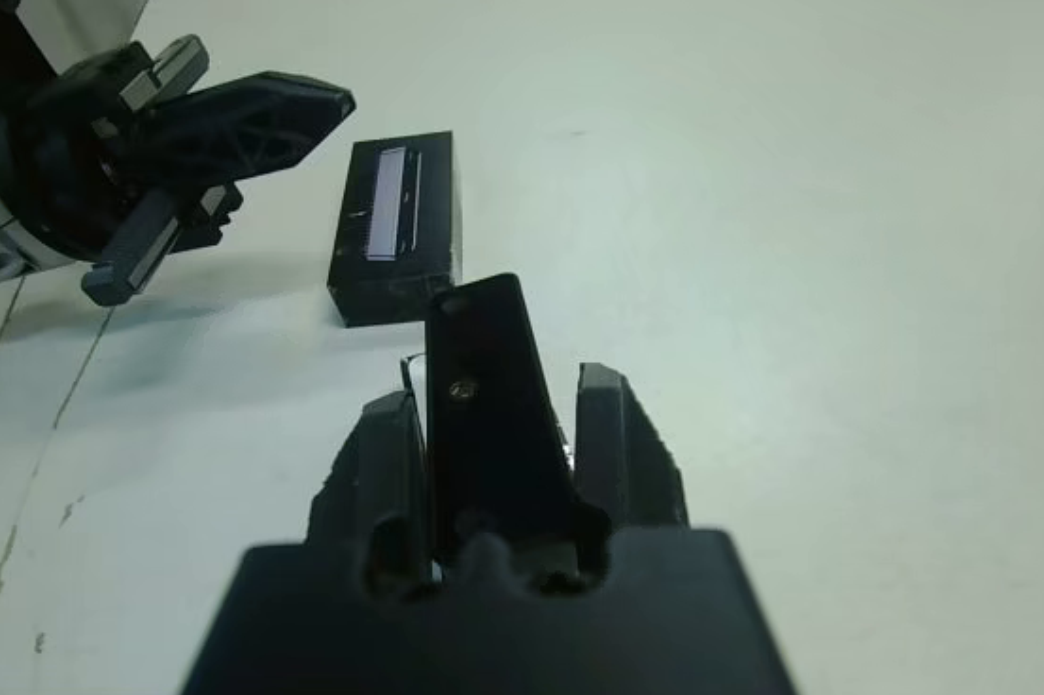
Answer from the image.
- width of the box at pixel (397, 254) in scene: 5.7 cm.
- sensor-to-box at pixel (397, 254) distance: 24.6 cm.
